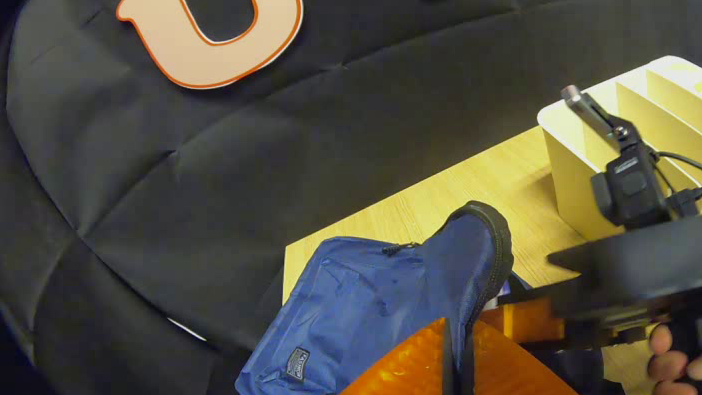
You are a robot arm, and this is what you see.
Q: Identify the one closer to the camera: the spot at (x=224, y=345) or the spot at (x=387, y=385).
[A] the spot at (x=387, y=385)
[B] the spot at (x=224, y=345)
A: [A]
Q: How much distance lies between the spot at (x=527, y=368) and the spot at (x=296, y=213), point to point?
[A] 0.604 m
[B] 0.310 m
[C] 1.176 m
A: [A]
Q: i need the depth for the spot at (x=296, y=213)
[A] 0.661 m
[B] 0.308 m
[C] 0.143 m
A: [A]
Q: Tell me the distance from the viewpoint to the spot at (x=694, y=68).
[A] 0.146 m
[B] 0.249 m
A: [B]
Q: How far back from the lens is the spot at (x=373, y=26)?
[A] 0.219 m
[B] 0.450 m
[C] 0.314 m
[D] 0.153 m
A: [B]
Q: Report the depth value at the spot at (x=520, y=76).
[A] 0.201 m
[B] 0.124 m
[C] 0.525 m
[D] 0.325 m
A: [C]
